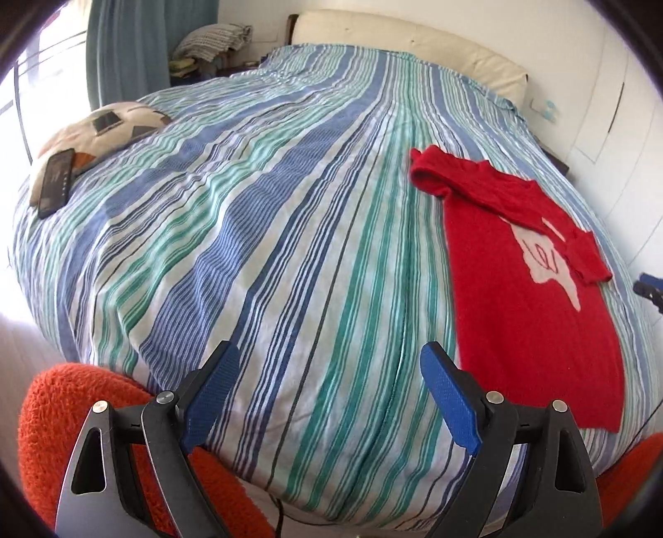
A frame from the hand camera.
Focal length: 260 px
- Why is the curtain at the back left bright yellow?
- It isn't yellow; it's blue-grey.
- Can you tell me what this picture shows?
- A red garment with a pale design lies on a bed with a striped cover, with a pillow and a dark remote or phone-like device on the left and black gripper jaws in the foreground.
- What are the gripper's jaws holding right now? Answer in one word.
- Nothing
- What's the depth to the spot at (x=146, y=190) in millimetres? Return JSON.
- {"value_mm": 254}
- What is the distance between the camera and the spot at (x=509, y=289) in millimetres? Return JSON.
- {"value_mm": 209}
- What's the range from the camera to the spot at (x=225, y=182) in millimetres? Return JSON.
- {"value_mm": 275}
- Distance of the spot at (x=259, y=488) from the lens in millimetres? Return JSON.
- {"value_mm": 130}
